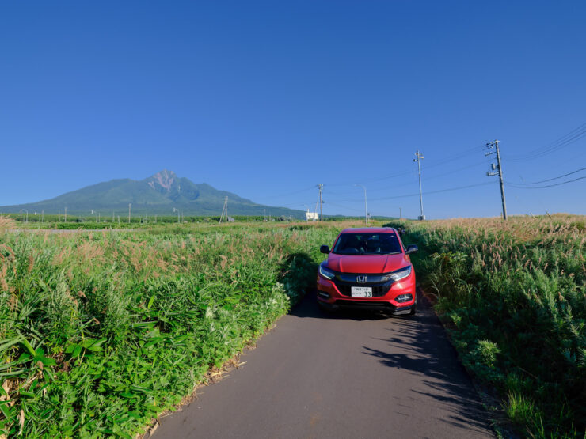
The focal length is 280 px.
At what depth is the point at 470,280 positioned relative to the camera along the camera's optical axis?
6.44 meters

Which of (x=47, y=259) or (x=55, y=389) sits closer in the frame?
(x=55, y=389)

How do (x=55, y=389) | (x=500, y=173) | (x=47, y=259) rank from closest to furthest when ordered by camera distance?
(x=55, y=389), (x=47, y=259), (x=500, y=173)

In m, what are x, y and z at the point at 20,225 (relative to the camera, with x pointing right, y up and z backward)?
(-4.76, -0.11, -4.86)

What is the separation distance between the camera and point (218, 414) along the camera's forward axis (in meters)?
2.80

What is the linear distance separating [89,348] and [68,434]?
0.57 meters

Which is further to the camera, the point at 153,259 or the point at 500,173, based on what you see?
the point at 500,173

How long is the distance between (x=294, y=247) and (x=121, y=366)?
7349 millimetres

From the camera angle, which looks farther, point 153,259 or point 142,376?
point 153,259

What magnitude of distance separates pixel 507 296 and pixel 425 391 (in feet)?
9.54

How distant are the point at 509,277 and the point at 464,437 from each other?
4078mm

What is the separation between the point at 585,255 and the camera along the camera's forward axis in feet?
17.2

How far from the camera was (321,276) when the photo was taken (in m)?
5.86

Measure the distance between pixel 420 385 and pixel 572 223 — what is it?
10.6 meters

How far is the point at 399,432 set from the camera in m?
2.53

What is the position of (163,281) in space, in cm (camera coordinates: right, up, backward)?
(-160, -76, -344)

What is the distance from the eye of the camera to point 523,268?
5.58 m

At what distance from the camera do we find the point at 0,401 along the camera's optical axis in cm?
168

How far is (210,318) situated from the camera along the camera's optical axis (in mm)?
3486

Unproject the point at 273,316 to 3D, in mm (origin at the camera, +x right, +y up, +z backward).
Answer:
(-386, -1922, -5527)

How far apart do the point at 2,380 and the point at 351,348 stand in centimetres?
389

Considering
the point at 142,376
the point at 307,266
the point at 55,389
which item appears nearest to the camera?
the point at 55,389

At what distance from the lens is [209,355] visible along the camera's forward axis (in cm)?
338
